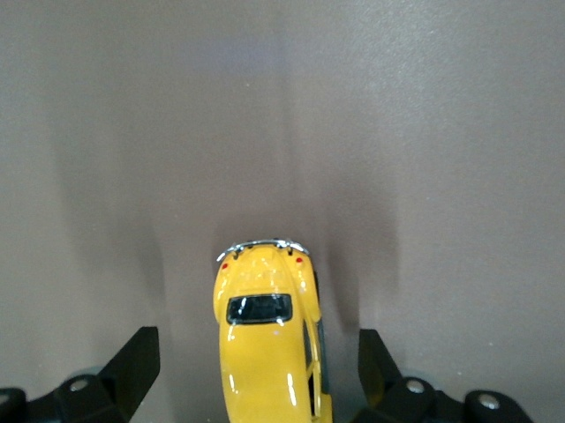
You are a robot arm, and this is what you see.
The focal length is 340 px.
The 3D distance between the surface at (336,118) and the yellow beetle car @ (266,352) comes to 10.2cm.
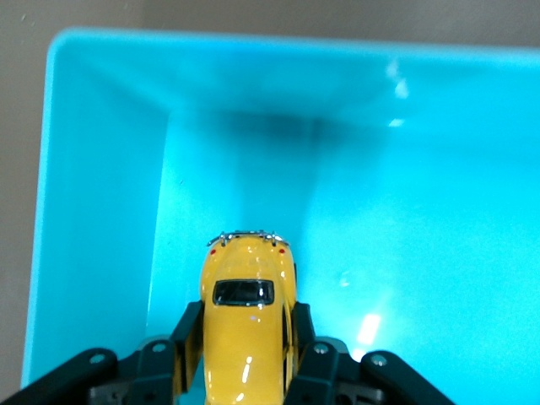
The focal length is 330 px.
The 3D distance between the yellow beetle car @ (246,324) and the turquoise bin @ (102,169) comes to 12.2cm.
